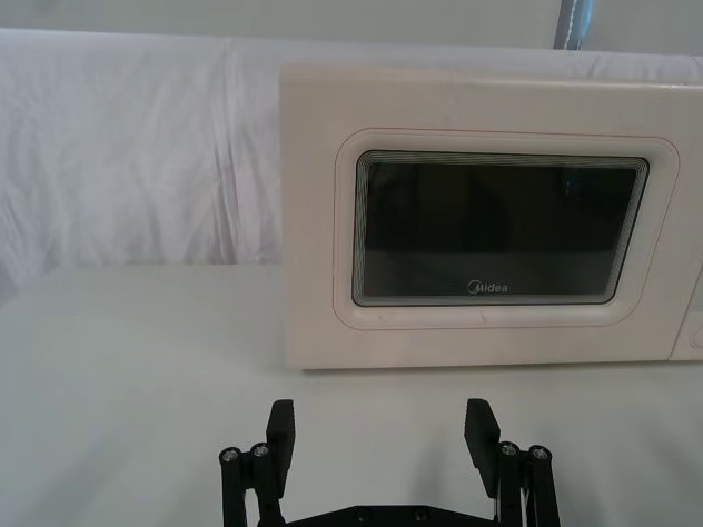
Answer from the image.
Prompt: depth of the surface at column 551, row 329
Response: 15.1 in

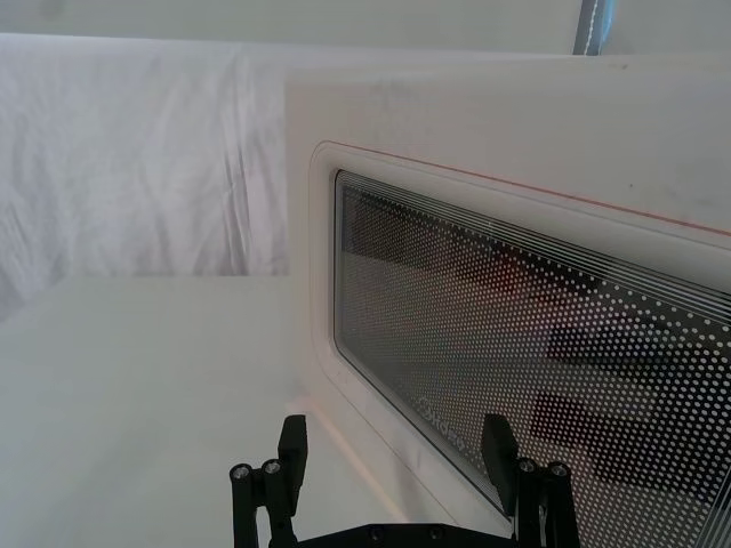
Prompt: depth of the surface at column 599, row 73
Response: 5.2 in

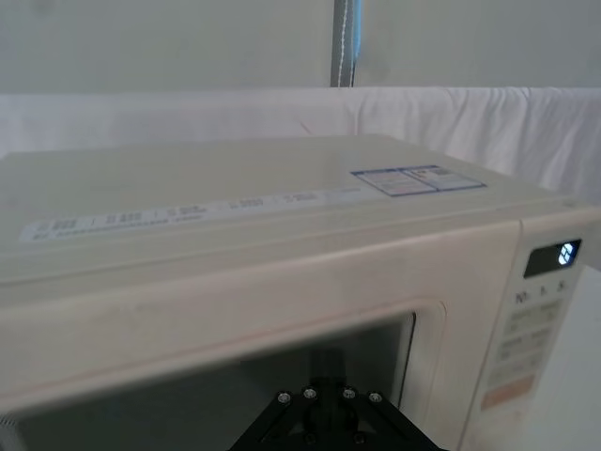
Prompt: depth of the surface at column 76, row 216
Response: 8.7 in

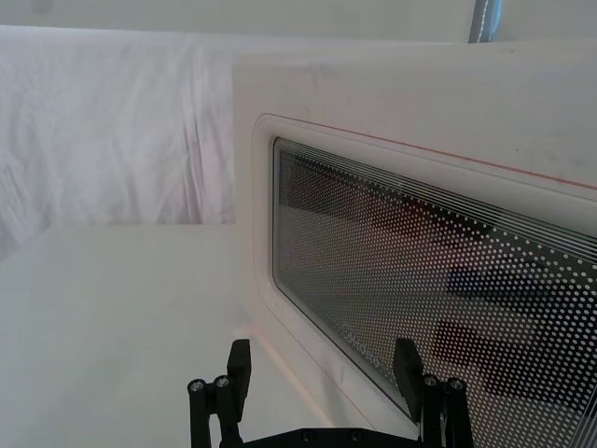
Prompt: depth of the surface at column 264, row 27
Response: 32.7 in

